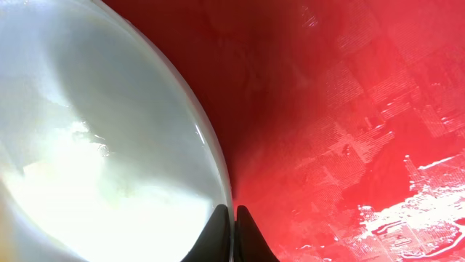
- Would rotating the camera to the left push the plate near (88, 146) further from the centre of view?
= no
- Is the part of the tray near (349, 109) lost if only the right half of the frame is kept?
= no
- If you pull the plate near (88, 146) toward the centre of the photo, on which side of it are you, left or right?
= right
